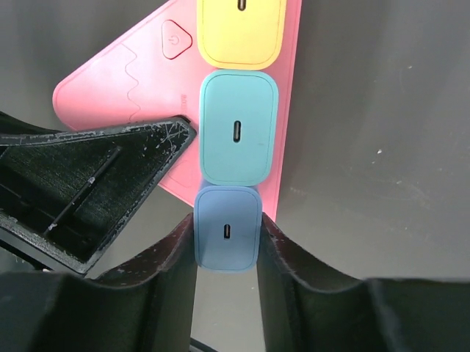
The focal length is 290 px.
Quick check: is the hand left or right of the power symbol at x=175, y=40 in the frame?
right
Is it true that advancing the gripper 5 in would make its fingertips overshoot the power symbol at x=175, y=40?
Yes
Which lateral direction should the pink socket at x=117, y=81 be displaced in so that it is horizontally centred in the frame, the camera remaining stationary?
right
